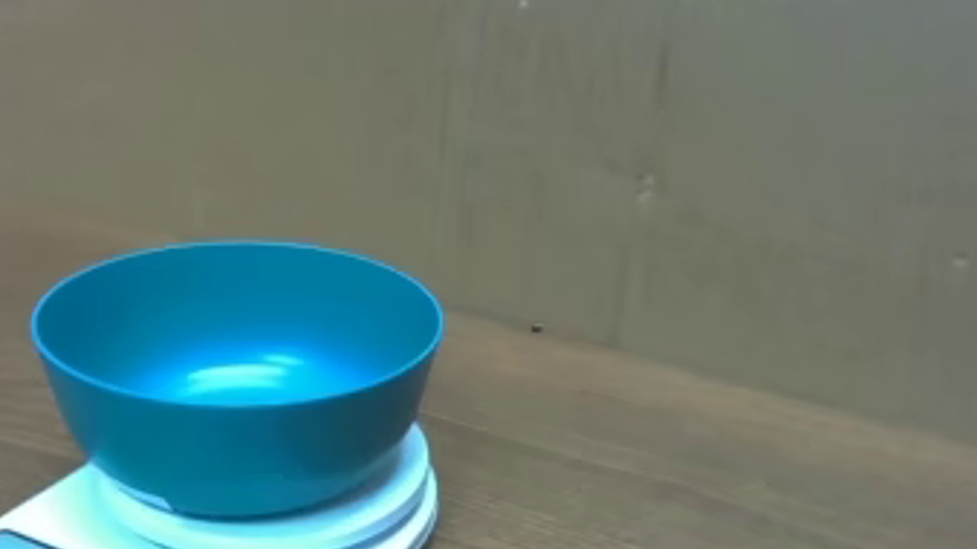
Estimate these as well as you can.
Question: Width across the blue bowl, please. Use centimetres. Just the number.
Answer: 13.8

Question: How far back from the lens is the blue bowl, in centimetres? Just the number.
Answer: 46.0

